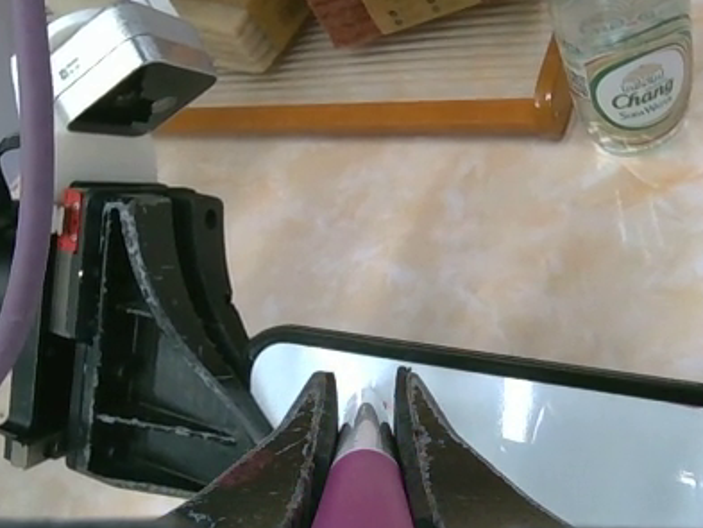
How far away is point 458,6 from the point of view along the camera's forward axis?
49.4 cm

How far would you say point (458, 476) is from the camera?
0.088m

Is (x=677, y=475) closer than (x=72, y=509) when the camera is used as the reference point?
Yes

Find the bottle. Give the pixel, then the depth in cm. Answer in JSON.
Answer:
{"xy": [625, 8], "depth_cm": 32.2}

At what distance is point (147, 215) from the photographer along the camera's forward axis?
0.239 metres

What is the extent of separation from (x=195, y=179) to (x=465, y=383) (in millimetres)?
405

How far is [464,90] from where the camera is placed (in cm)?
46.3

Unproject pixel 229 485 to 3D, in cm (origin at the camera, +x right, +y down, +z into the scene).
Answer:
(-1.5, 2.8, 8.8)

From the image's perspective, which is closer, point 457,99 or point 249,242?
point 457,99

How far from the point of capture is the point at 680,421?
0.589ft

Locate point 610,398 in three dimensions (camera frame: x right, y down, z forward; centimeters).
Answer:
(7.2, 3.7, 18.8)

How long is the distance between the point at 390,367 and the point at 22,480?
36.9cm

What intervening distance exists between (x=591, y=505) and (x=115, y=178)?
0.191m

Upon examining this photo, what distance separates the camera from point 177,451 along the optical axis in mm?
250

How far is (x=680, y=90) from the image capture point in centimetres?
35.8

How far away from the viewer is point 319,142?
525 millimetres

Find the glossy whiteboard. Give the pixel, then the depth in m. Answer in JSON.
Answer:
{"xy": [677, 466], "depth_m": 0.181}

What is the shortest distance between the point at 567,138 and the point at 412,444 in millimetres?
362

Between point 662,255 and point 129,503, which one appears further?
point 129,503
